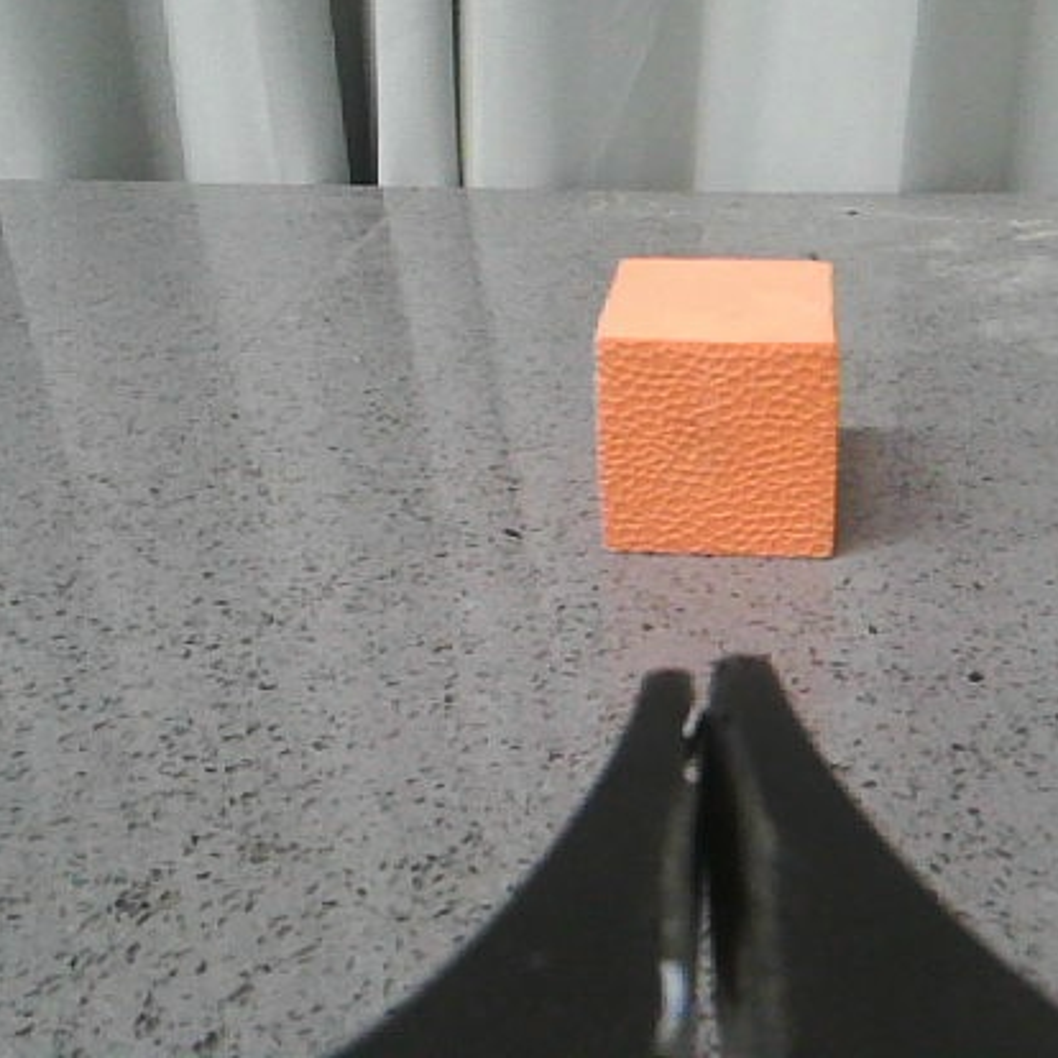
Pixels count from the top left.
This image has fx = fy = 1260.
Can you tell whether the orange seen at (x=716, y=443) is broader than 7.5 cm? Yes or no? no
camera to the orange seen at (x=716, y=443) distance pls about 30.7 cm
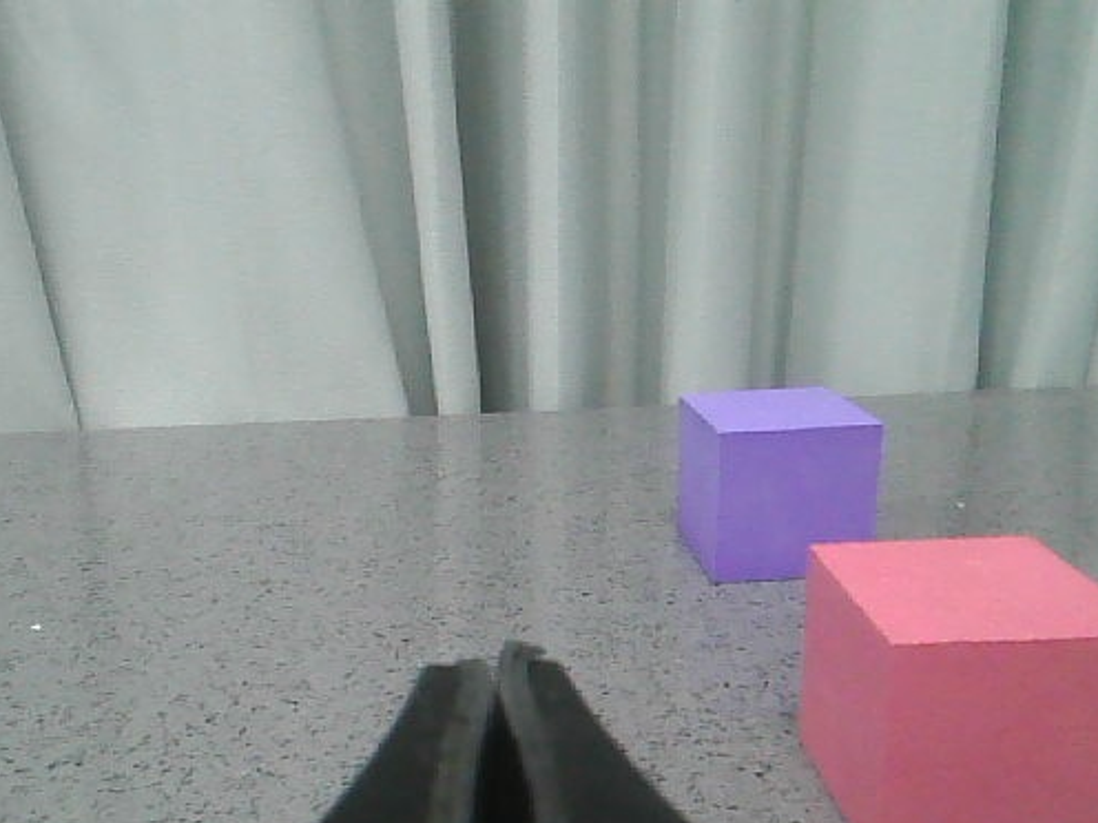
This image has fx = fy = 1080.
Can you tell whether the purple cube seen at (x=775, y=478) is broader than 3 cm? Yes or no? yes
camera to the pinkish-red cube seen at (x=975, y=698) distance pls about 23.7 cm
